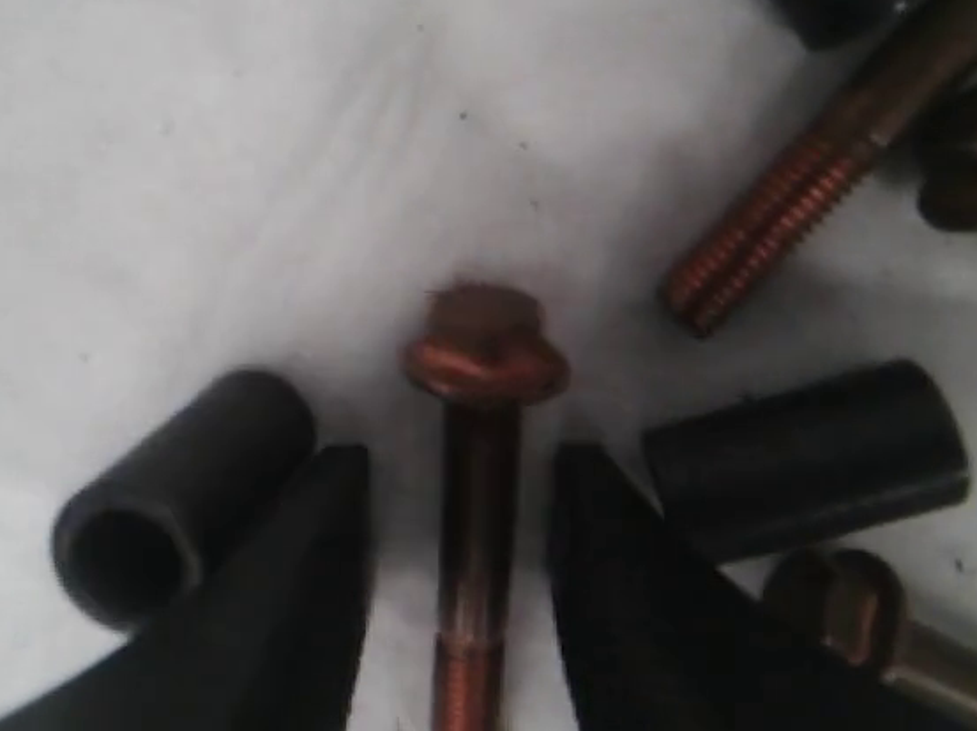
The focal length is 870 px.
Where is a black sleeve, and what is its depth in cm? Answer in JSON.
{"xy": [177, 493], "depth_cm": 8.8}
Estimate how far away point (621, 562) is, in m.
0.086
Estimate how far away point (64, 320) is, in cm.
11.8
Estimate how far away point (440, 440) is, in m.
0.119
